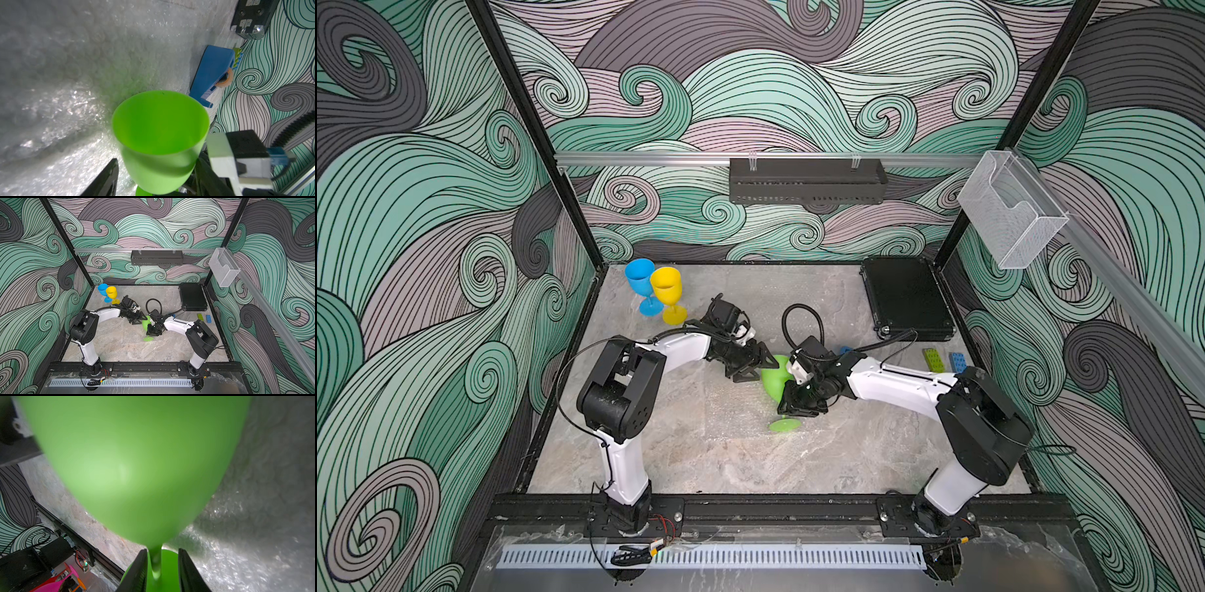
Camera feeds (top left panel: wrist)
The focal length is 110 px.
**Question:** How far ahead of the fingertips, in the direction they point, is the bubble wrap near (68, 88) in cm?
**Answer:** 1 centimeter

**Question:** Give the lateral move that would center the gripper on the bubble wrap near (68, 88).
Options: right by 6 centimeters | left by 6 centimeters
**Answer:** left by 6 centimeters

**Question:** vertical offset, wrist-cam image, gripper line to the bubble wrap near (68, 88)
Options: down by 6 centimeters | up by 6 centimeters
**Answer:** up by 6 centimeters

